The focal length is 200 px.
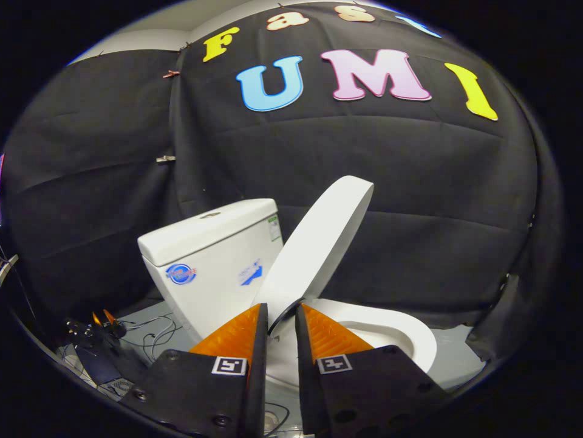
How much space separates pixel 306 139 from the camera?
0.61 meters

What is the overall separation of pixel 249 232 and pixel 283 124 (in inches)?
18.71

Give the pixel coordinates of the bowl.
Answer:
[402,337]

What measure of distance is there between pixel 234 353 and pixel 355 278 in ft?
2.33

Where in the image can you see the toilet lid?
[318, 243]

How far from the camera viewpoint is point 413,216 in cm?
53.6

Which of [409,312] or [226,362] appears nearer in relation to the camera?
[226,362]

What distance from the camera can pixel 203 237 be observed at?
288mm

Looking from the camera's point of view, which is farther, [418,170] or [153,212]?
[153,212]

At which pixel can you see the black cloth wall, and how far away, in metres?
[432, 182], 0.472 metres

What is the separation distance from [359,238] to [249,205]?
0.41m

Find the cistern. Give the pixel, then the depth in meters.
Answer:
(217, 261), 0.311 meters

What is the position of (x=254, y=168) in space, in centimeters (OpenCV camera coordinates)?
(-13.9, -22.5, 73.6)

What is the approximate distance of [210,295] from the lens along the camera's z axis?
297 millimetres

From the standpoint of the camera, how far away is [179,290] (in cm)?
24.9

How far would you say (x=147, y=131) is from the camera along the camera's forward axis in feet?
2.12

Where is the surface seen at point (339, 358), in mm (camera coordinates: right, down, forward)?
(22, 66, 62)

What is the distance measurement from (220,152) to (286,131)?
0.33 metres

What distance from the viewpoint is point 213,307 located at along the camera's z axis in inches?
11.82

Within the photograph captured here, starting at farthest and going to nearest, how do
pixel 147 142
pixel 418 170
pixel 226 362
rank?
pixel 147 142 → pixel 418 170 → pixel 226 362

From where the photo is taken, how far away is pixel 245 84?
24.53 inches
